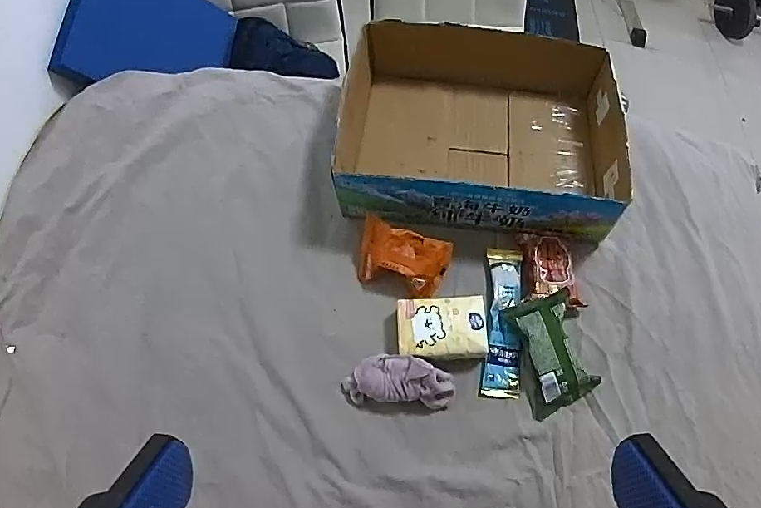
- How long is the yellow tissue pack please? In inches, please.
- 3.4 inches
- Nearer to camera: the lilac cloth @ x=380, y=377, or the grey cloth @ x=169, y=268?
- the lilac cloth
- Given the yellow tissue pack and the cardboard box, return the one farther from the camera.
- the cardboard box
